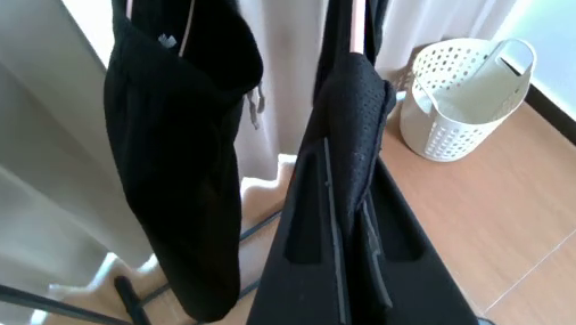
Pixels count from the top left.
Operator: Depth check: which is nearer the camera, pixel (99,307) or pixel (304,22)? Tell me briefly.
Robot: Should be pixel (304,22).
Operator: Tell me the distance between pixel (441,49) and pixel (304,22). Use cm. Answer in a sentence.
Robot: They're about 70 centimeters apart.
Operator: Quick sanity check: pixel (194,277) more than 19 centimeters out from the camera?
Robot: yes
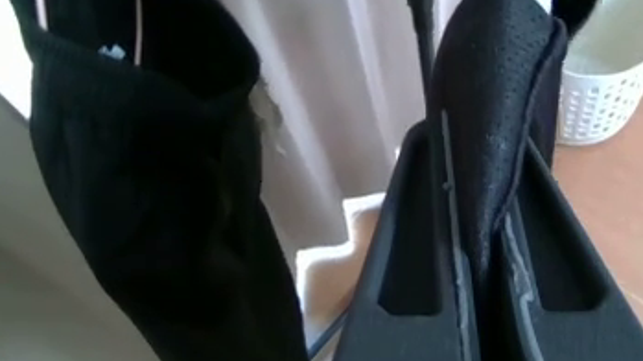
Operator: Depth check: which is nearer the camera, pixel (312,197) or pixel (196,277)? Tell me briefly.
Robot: Should be pixel (196,277).
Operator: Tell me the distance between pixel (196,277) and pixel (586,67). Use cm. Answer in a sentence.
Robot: They're about 129 centimeters apart.
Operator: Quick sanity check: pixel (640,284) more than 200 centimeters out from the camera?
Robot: no
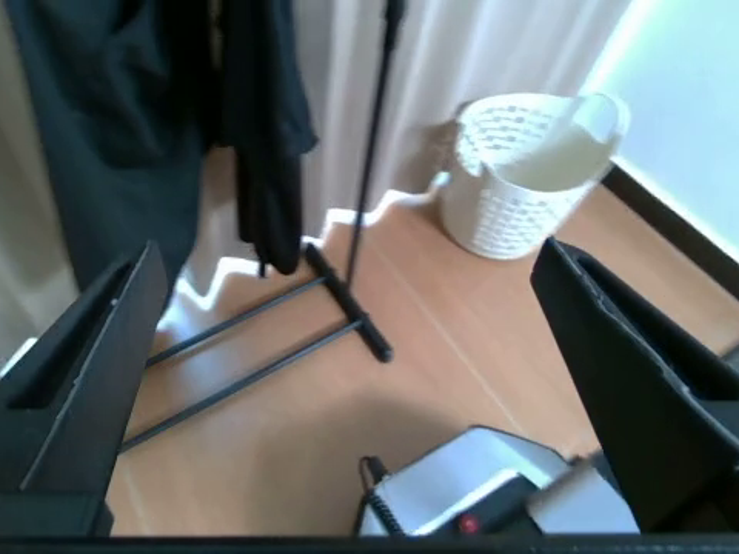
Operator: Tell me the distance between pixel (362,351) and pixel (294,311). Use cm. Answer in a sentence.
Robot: They're about 20 centimeters apart.
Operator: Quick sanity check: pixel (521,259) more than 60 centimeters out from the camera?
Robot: yes
